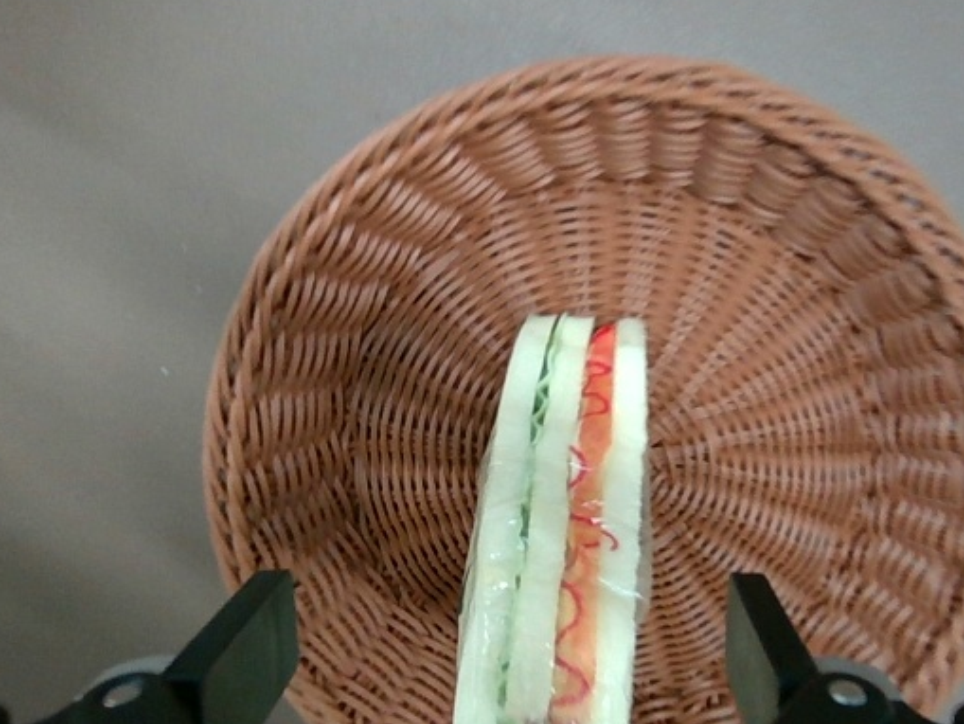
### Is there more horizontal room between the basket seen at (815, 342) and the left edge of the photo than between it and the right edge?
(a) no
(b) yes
(b) yes

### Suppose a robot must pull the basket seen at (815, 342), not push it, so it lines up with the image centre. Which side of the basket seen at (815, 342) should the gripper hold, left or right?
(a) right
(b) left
(b) left

